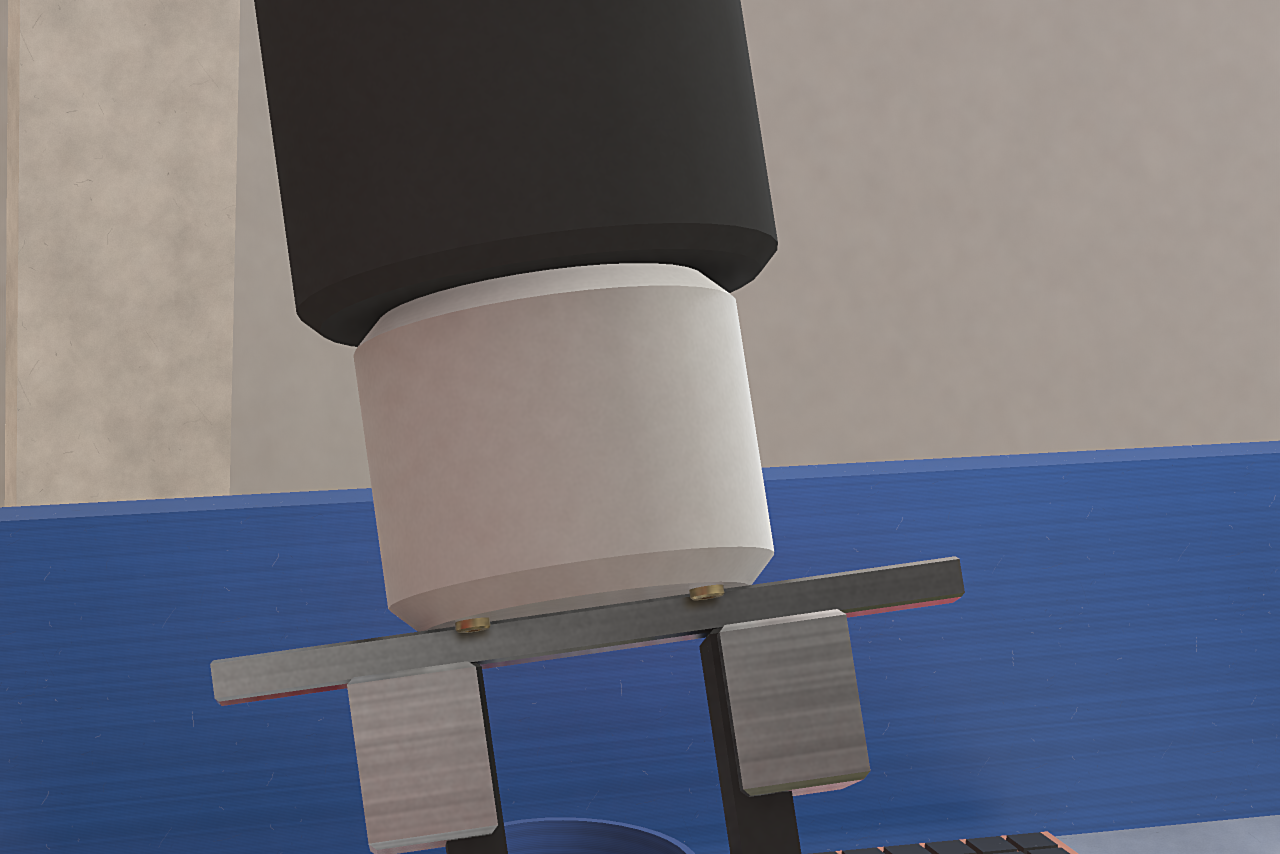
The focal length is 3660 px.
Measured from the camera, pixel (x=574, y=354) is 0.51 meters away.
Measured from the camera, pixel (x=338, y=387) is 4.08 meters away.
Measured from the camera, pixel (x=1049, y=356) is 3.54 meters away.
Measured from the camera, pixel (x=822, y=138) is 3.65 meters away.
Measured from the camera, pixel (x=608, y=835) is 1.26 meters away.
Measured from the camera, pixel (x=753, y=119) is 0.54 meters away.
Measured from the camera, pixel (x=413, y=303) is 0.52 meters away.
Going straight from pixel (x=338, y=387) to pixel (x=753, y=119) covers 3.56 meters.
